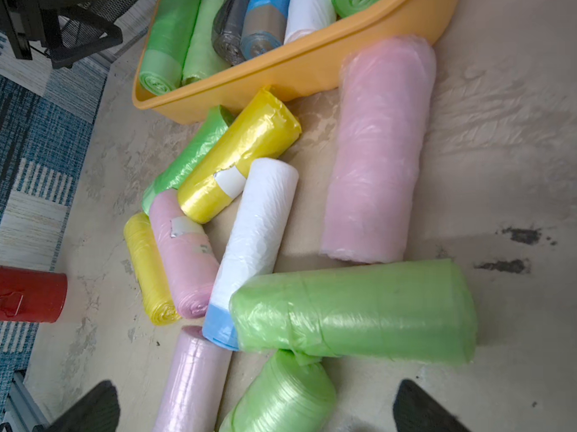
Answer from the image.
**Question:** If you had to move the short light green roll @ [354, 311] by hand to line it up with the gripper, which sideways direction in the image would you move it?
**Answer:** Left

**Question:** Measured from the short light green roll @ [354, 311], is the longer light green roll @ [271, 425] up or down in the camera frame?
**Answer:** Down

